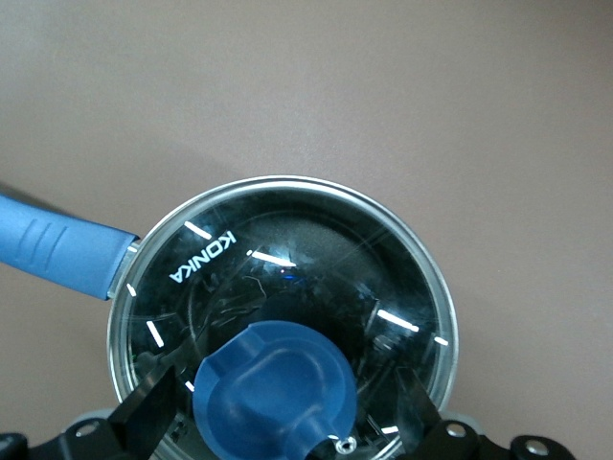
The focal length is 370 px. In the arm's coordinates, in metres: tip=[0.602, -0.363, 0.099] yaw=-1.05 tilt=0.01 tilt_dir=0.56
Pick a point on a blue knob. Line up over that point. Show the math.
Blue knob: at (275, 392)
Going straight down, the gripper lands at: (286, 374)
Gap right in the image: about -0.003 m
Gap up in the image: about 0.005 m (measured parallel to the ground, though from here the point appears below the landing spot)
Image right, in the arm's axes = (cos(yaw), sin(yaw)) = (cos(-1.05), sin(-1.05)) = (0.498, -0.867)
Image up, in the arm's axes = (-sin(yaw), cos(yaw)) = (0.867, 0.498)
Move = gap right * image right + gap up * image up = -0.003 * (0.498, -0.867) + 0.005 * (0.867, 0.498) = (0.003, 0.005) m
New position = tip + move = (0.602, -0.363) + (0.003, 0.005) = (0.605, -0.358) m
Distance to move = sqrt(0.003^2 + 0.005^2) = 0.006 m
Lined up to begin with (within 0.02 m)? 0.006 < 0.02, so yes
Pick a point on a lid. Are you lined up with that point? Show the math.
Lid: at (303, 251)
Going straight down, the gripper lands at: (286, 374)
Gap right in the image: about 0.008 m
Gap up in the image: about 0.052 m
Image right, in the arm's axes = (cos(yaw), sin(yaw)) = (cos(-1.05), sin(-1.05)) = (0.498, -0.867)
Image up, in the arm's axes = (-sin(yaw), cos(yaw)) = (0.867, 0.498)
Move = gap right * image right + gap up * image up = 0.008 * (0.498, -0.867) + 0.052 * (0.867, 0.498) = (0.049, 0.019) m
New position = tip + move = (0.602, -0.363) + (0.049, 0.019) = (0.651, -0.344) m
Distance to move = sqrt(0.049^2 + 0.019^2) = 0.053 m
Lined up (within 0.02 m)? 0.053 >= 0.02, so no
